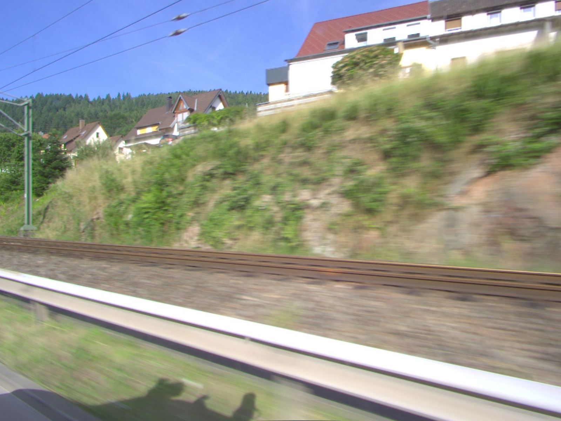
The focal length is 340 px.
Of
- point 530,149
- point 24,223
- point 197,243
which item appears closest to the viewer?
point 530,149

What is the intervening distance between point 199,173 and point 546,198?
10984 mm

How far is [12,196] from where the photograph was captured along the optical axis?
36.0m

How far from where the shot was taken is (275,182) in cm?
1110

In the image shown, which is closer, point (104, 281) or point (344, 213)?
point (104, 281)

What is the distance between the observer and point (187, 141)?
15.7 metres

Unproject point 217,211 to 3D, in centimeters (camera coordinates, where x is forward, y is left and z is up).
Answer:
(1228, 219, -5)

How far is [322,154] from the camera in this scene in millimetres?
10707

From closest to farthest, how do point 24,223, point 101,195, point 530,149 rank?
1. point 530,149
2. point 101,195
3. point 24,223

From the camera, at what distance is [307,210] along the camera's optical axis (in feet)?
33.8

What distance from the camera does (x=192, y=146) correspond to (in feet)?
48.0

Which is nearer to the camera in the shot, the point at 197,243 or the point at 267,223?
the point at 267,223

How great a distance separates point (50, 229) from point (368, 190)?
18552 millimetres

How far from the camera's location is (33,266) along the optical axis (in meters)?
7.88

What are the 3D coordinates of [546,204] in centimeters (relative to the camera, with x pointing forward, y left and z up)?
(692, -555, 12)

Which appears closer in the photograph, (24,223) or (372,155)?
(372,155)

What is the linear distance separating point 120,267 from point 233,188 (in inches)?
243

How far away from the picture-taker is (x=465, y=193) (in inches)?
313

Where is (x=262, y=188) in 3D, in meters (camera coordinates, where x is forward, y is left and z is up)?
(11.42, 0.58, 0.69)

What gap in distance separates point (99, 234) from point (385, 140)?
1348cm

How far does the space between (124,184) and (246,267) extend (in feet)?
40.7

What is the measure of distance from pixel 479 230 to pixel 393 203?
2.14 metres

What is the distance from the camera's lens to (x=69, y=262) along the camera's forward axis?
7593 mm
